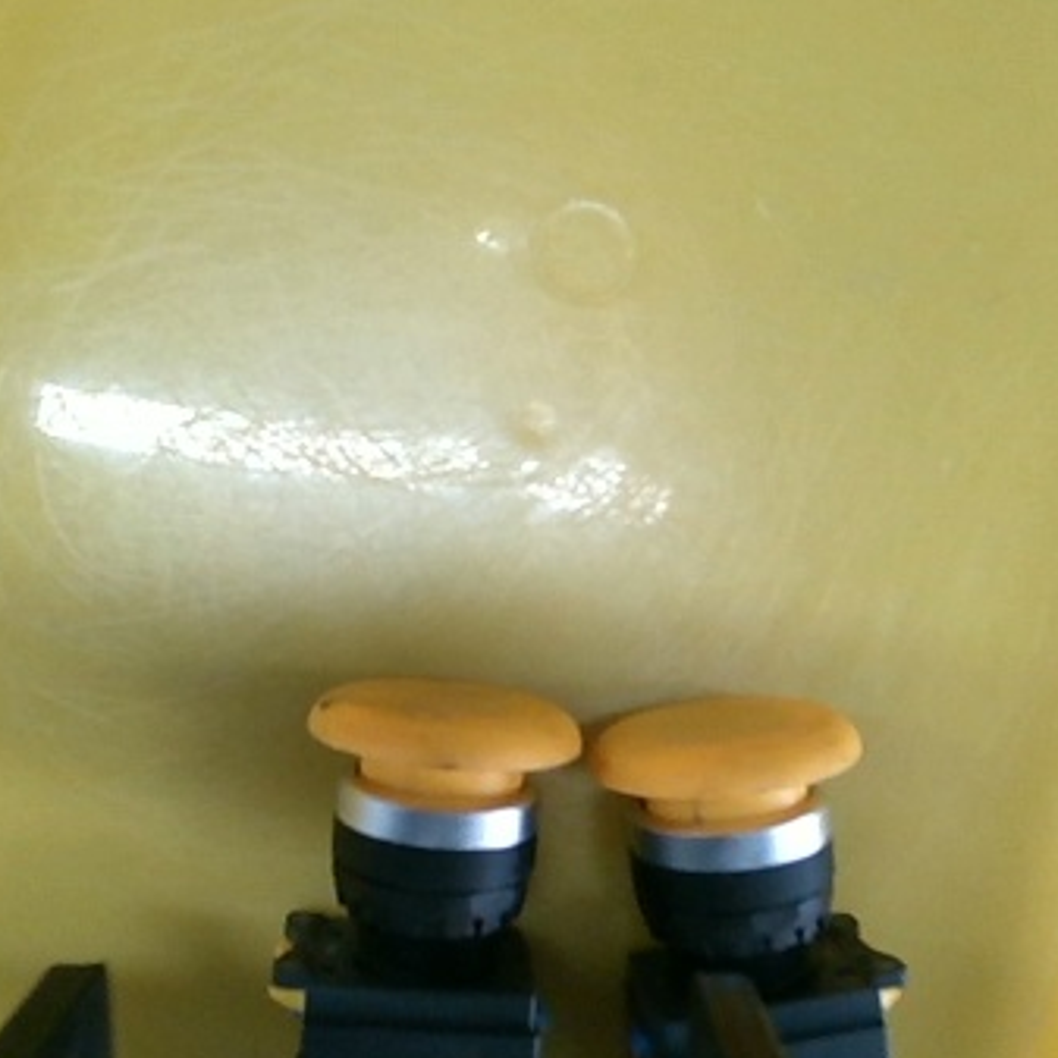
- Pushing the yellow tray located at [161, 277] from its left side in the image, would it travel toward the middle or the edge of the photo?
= the middle
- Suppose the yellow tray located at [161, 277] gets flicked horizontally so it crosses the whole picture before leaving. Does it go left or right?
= right
